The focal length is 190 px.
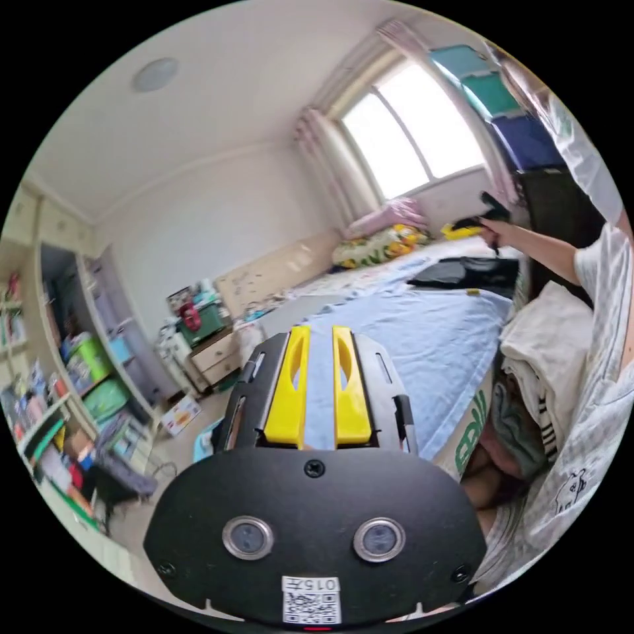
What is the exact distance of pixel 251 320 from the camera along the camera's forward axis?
2.30m

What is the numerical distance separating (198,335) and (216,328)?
11.23 inches

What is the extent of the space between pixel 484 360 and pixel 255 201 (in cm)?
371.1

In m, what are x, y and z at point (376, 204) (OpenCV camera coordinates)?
(0.961, -1.983, 2.661)

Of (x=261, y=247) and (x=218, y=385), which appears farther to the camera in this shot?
(x=261, y=247)

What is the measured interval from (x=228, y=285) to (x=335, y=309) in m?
2.40

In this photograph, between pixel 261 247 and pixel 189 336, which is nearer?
pixel 189 336

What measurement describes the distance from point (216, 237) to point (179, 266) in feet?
2.54

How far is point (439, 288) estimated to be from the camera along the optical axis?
0.73 metres

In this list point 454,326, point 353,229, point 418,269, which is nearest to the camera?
point 454,326

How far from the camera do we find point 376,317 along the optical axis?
2.396ft

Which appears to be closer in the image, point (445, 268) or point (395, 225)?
point (445, 268)

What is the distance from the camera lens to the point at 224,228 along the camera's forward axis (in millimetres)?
2684

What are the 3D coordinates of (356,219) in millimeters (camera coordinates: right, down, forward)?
(680, -1837, 2978)

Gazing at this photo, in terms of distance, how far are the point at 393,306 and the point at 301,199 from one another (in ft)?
11.29

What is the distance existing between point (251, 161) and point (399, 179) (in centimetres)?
273.2

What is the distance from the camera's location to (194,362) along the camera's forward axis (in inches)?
80.69

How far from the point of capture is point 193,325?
223.0 cm

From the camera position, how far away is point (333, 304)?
116.8cm

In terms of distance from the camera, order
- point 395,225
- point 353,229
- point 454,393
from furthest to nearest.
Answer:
1. point 353,229
2. point 395,225
3. point 454,393

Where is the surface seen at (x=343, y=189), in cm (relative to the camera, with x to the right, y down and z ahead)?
(43.7, -233.7, 276.4)

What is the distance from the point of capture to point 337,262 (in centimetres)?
283.2

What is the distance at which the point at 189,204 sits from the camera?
91.18 inches
